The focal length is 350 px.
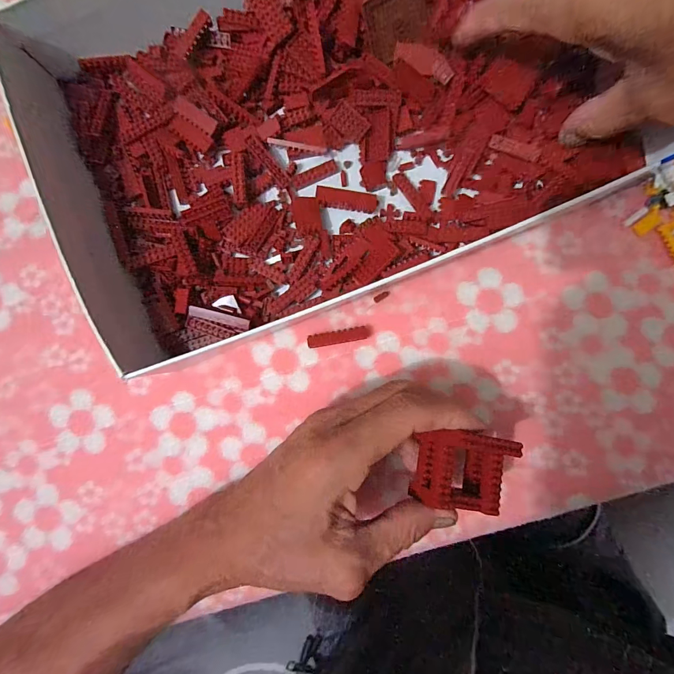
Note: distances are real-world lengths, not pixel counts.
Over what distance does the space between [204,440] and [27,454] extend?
12.3 centimetres

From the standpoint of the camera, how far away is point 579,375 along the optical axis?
235mm

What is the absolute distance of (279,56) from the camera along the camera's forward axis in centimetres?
23.4

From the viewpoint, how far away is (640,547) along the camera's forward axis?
48.8 cm

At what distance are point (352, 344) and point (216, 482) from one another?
0.130 meters

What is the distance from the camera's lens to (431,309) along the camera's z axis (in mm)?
241

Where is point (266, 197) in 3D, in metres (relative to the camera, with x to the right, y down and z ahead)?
(-0.049, -0.096, 0.242)

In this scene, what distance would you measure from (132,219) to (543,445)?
309 millimetres

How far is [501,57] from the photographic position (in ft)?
0.732

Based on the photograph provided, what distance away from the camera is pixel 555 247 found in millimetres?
242

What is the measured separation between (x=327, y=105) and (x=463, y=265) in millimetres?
141

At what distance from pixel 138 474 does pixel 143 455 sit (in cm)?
1.3

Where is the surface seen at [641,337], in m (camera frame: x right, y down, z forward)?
(0.205, 0.000, 0.237)

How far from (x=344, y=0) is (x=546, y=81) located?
0.459 feet

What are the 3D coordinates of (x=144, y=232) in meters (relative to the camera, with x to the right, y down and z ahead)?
(-0.128, -0.070, 0.236)

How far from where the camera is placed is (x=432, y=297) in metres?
0.242

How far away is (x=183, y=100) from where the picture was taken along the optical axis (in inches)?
9.48

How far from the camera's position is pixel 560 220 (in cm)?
24.2
